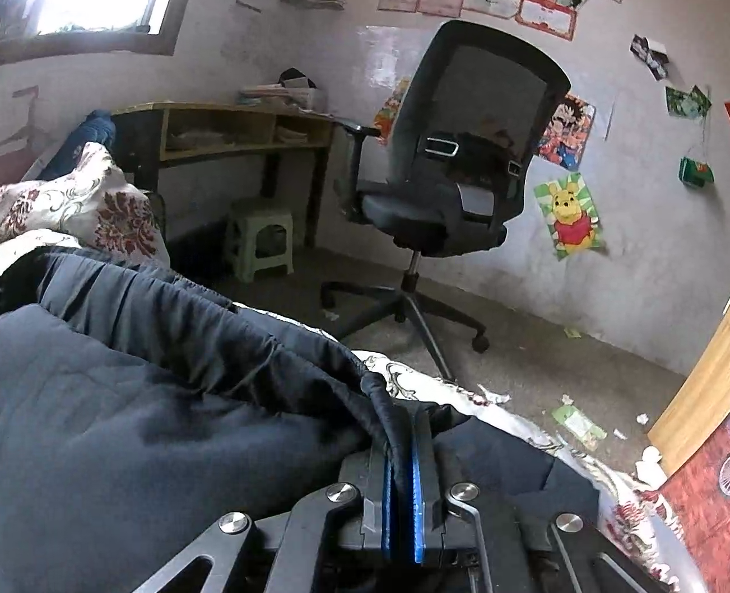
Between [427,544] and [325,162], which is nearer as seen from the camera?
[427,544]

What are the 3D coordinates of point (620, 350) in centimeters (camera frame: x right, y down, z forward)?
(142.4, 26.2, 152.6)

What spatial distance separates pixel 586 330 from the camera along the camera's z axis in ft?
5.255

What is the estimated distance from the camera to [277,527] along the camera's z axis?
6.7 centimetres

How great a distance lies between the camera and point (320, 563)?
2.08 inches

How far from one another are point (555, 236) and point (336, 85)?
133.7cm

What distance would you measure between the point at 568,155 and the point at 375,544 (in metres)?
1.742

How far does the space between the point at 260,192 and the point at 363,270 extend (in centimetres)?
74.7

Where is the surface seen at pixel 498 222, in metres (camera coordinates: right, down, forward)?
(0.354, -0.206, 0.864)

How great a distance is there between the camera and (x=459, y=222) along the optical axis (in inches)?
32.08

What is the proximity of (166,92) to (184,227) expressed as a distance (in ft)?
1.969

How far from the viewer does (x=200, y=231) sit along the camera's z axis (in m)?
1.424

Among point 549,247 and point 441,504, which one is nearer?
point 441,504

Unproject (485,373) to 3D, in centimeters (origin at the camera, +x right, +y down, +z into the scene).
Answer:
(42.9, 26.9, 115.4)

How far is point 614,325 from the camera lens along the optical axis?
1.528 m

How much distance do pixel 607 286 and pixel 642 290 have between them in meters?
0.227

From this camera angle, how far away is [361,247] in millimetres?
1826

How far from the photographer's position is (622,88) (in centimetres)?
107.4

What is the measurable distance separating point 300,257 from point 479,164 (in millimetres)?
1129

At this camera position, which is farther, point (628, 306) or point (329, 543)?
point (628, 306)

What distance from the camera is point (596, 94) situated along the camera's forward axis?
1.146 metres
